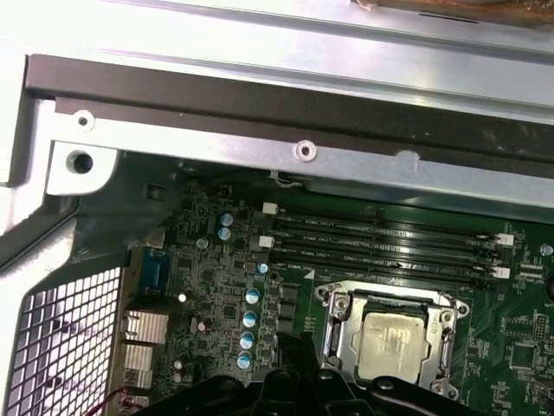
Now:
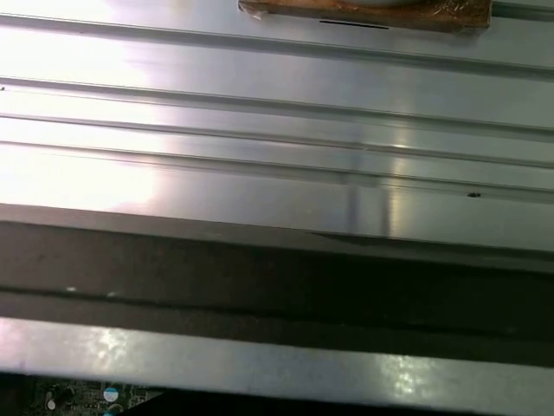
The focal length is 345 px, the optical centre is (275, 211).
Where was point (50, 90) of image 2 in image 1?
[180, 64]
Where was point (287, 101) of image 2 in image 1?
[388, 83]
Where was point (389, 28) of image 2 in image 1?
[479, 22]
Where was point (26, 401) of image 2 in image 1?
[172, 325]
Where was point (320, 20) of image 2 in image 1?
[419, 13]
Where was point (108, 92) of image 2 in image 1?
[232, 67]
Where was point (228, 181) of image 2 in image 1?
hidden
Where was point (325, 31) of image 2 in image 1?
[423, 23]
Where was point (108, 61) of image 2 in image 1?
[233, 41]
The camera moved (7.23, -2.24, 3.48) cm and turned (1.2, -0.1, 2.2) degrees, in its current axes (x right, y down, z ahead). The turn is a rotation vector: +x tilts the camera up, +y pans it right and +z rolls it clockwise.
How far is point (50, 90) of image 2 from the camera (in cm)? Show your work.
Match in image 1: (180, 64)
Lens distortion: small
Corrected for the turn = (180, 64) rotated by (-1.2, 0.1, -2.2) degrees = (176, 76)
Parallax in x = 176 - 50 = 126 px
Pixels from centre = 176 - 275 = -99 px
Depth = (focal length · move right - pixels from centre · move ahead) / parallax = (345 · 7.23 - (-99) · 3.48) / 126 = (2494.35 - (-344.52)) / 126 = 2838.87 / 126 = 22.5 cm
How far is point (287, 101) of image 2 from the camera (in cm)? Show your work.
Match in image 1: (388, 83)
Lens distortion: small
Corrected for the turn = (388, 83) rotated by (-1.2, 0.1, -2.2) degrees = (383, 87)
Parallax in x = 383 - 287 = 96 px
Pixels from centre = 383 - 275 = 108 px
Depth = (focal length · move right - pixels from centre · move ahead) / parallax = (345 · 7.23 - 108 · 3.48) / 96 = (2494.35 - 375.84) / 96 = 2118.51 / 96 = 22.1 cm
